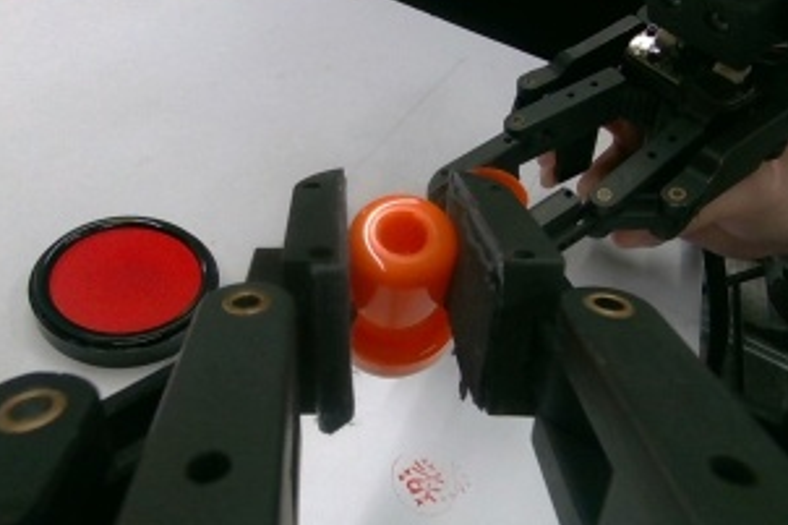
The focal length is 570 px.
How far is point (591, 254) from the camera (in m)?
0.31
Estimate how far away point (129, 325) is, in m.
0.20
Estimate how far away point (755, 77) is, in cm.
19.0
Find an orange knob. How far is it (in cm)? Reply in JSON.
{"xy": [400, 228], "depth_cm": 10.4}
